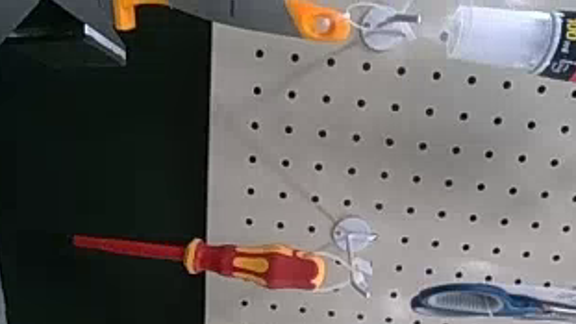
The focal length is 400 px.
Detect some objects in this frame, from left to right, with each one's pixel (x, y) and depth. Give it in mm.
red yellow screwdriver: [269, 265], 289 mm
white pegboard hook: [350, 236], 368 mm

